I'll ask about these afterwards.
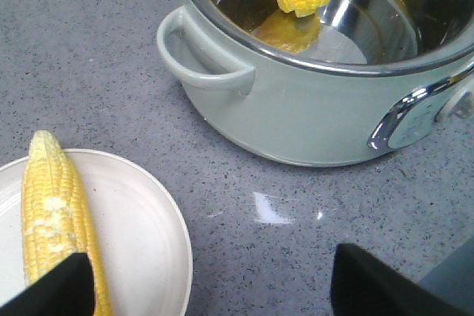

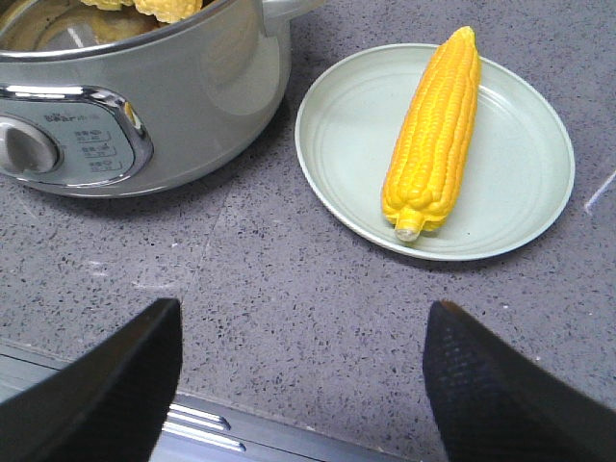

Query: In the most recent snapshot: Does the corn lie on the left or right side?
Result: right
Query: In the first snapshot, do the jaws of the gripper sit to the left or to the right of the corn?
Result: right
